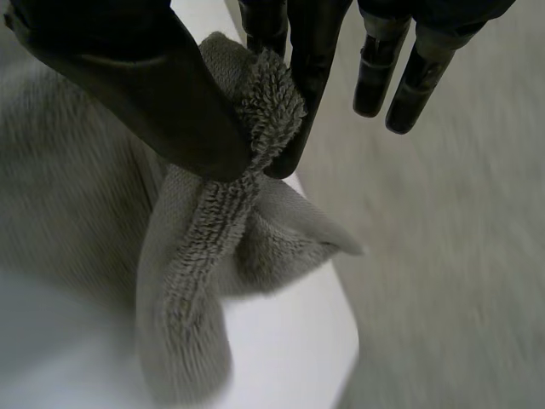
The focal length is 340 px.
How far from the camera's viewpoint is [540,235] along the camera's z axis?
0.500 m

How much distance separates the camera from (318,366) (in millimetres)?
470

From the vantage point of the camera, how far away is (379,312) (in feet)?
2.051

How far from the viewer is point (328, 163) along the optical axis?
638 mm

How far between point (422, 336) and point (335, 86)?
18.85 inches

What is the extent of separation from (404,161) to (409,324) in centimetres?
29.3

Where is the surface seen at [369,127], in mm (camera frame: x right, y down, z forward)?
(177, -132, 596)

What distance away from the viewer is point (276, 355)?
394 millimetres

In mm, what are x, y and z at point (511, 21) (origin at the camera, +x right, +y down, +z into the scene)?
(353, -263, 486)

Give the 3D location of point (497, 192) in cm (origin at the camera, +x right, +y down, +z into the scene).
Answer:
(35.5, -1.5, 51.8)

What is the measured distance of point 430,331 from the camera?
1.929 feet

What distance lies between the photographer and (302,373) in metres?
0.430

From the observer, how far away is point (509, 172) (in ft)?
1.667

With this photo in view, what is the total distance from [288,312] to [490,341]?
0.361 metres

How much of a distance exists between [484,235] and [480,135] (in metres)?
0.158

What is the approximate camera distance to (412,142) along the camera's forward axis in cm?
56.6

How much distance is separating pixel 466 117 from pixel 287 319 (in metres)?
0.417

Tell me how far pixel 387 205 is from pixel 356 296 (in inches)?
7.26
